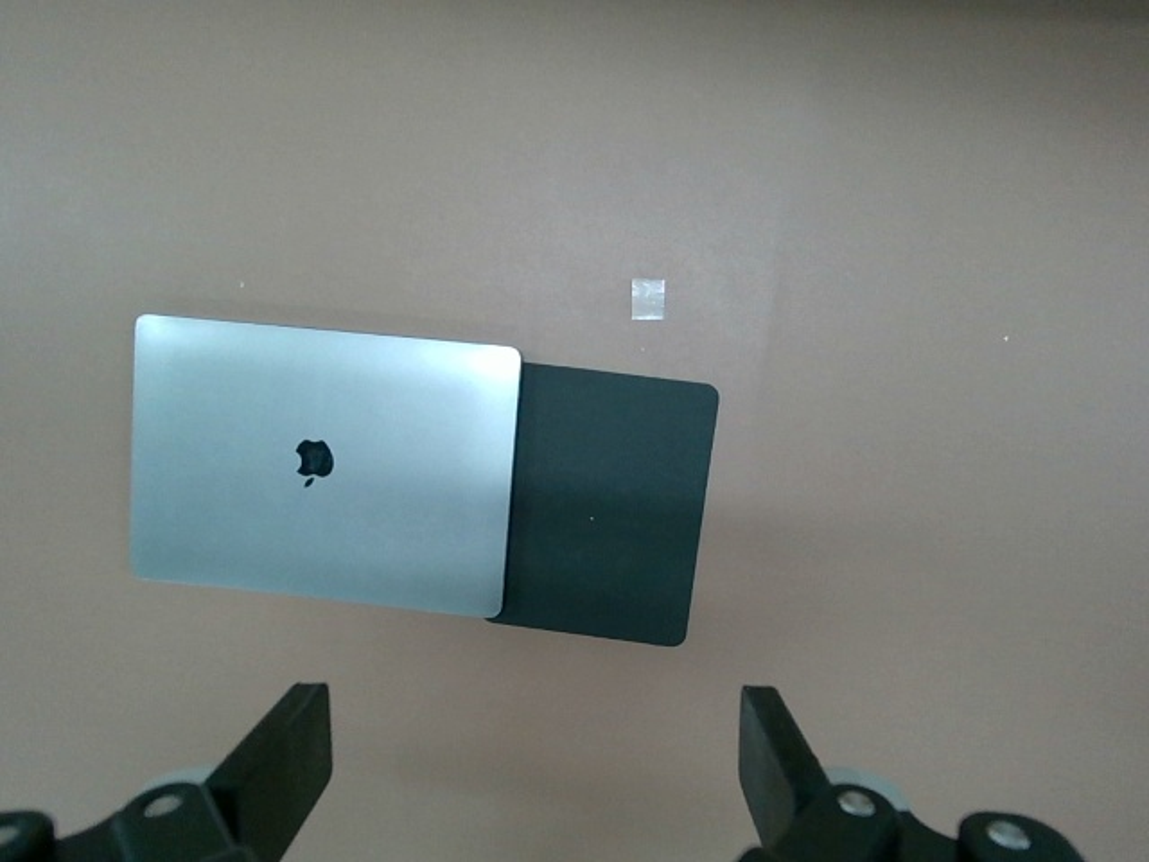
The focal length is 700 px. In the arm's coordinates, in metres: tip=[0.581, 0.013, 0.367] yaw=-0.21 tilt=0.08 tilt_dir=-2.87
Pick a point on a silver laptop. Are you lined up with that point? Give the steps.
Silver laptop: pixel (313, 462)
Spot straight below the gripper: (601, 459)
Gap right in the image ≈ -0.223 m
Gap up in the image ≈ 0.002 m
Image right, in the arm's axes = (cos(yaw), sin(yaw)) = (cos(-0.21), sin(-0.21)) = (0.978, -0.208)
Image up, in the arm's axes = (-sin(yaw), cos(yaw)) = (0.208, 0.978)
Move = gap right * image right + gap up * image up = -0.223 * (0.978, -0.208) + 0.002 * (0.208, 0.978) = (-0.218, 0.048) m
Goal = tip + move = (0.581, 0.013) + (-0.218, 0.048) = (0.363, 0.061) m
Distance to move = sqrt((-0.218)^2 + 0.048^2) = 0.223 m
Lined up (within 0.02 m)? 0.223 >= 0.02, so no
